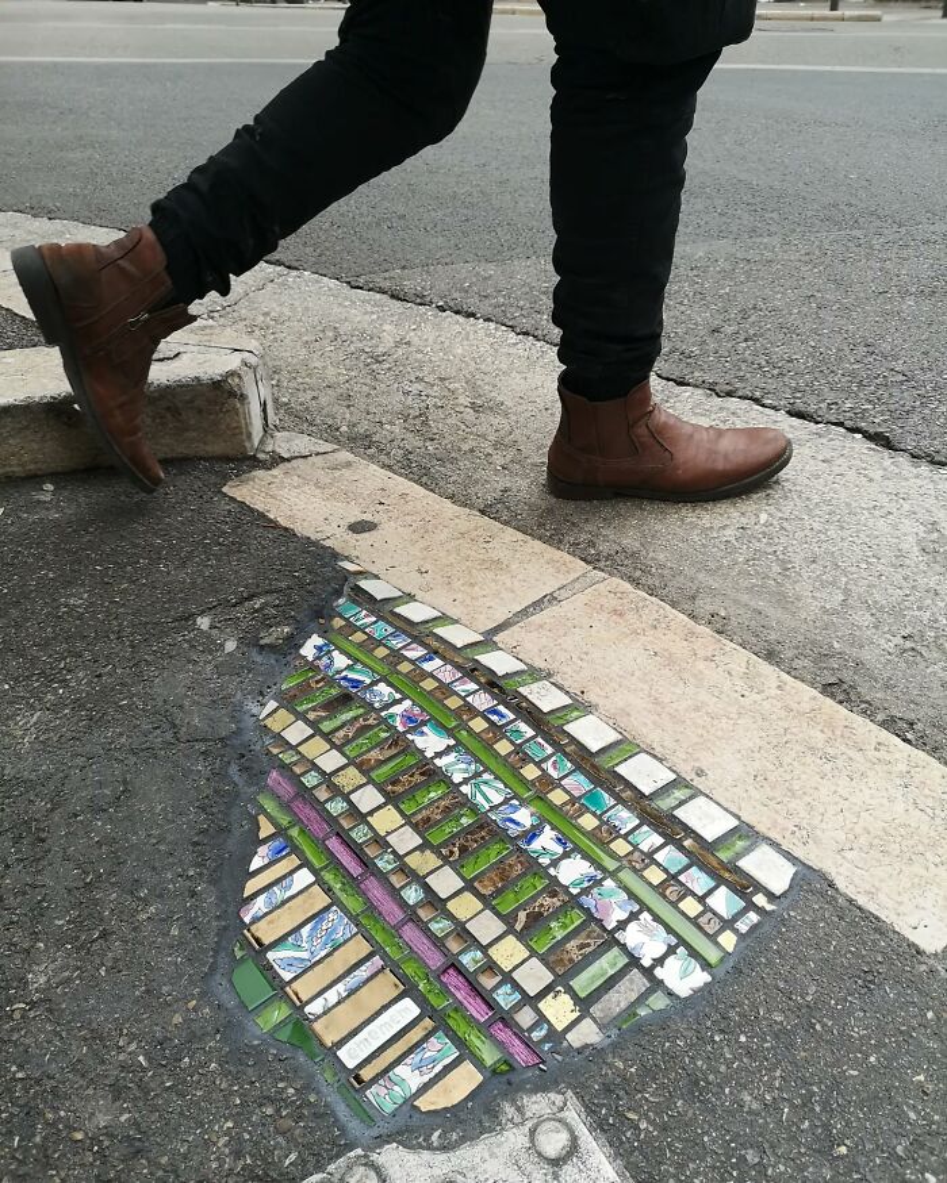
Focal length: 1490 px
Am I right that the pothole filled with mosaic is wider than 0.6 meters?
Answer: no
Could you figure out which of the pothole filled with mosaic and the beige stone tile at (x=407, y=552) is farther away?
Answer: the beige stone tile
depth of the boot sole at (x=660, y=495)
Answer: around 1.86 meters
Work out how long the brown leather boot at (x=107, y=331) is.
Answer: around 0.29 meters
